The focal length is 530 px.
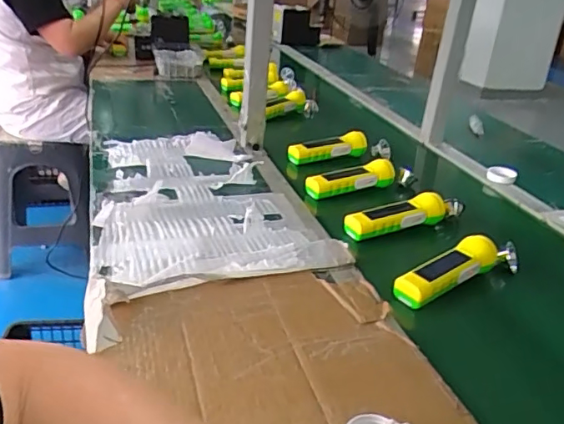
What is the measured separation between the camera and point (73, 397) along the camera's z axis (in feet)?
0.866

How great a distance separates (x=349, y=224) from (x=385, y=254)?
0.075m

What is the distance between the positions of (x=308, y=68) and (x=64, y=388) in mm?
1092

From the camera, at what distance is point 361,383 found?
50.4 centimetres

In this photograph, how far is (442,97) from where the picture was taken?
1.022 metres

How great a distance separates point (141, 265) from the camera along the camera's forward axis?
646 millimetres

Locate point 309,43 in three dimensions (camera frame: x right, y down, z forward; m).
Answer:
(0.075, -0.452, 1.430)

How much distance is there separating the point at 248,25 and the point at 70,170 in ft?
1.989

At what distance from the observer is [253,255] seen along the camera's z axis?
67.4cm

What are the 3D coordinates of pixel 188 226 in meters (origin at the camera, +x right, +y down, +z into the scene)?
(-0.130, 0.020, 0.746)

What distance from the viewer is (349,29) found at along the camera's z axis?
70.86 inches

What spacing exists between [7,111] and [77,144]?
18.6 centimetres

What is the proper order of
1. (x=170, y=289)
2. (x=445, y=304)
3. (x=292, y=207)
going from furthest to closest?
(x=292, y=207), (x=445, y=304), (x=170, y=289)

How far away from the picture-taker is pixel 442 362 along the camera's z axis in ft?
2.251

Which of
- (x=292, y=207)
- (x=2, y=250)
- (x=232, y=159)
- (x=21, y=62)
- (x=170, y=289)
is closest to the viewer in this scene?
(x=170, y=289)

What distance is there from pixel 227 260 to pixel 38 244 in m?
1.209

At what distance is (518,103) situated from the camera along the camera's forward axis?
2.180m

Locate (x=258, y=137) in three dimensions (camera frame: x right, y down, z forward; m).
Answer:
(-0.042, -0.133, 0.949)

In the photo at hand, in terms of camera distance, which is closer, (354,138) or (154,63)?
(354,138)

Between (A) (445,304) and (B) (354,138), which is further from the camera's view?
(B) (354,138)

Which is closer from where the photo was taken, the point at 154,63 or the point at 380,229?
the point at 380,229

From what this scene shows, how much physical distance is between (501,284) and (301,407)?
1.110 feet

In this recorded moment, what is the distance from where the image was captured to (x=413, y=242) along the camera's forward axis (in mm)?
788
